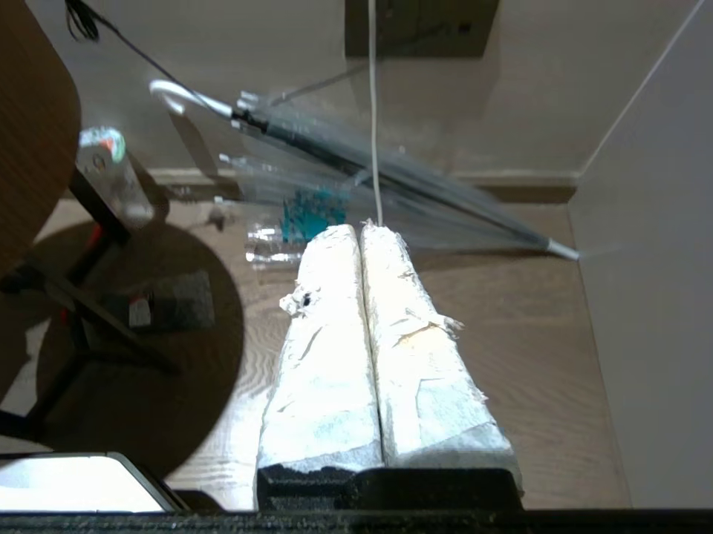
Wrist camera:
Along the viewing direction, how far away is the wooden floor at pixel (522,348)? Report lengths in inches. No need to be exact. 32 in
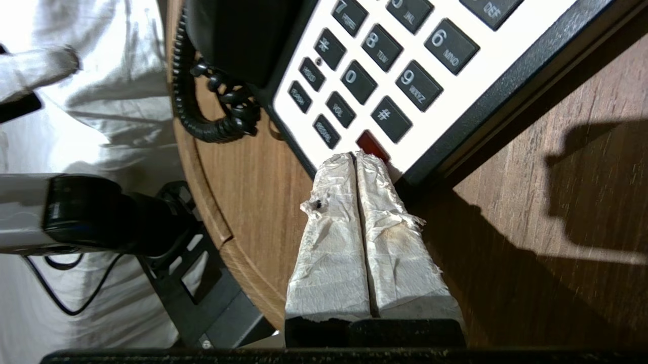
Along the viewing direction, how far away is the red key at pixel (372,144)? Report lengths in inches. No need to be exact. 5 in
